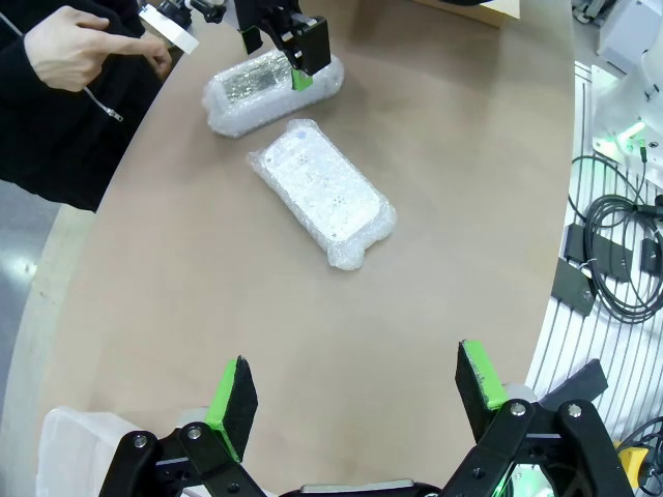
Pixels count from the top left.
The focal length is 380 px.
The spot at (539,50) has a depth from the camera of 18.5 inches.
The spot at (573,350) has a depth from the camera of 20.4 inches.
The spot at (508,37) has a depth from the camera of 18.8 inches.
The spot at (37,458) has a depth from the camera of 15.3 inches.
The spot at (310,337) has a depth from the camera of 16.0 inches.
The spot at (601,342) has a depth from the camera of 20.2 inches.
The estimated depth of the spot at (140,194) from the camera is 17.9 inches.
Straight-line distance, the spot at (310,337) to the spot at (140,194): 11.5 inches.
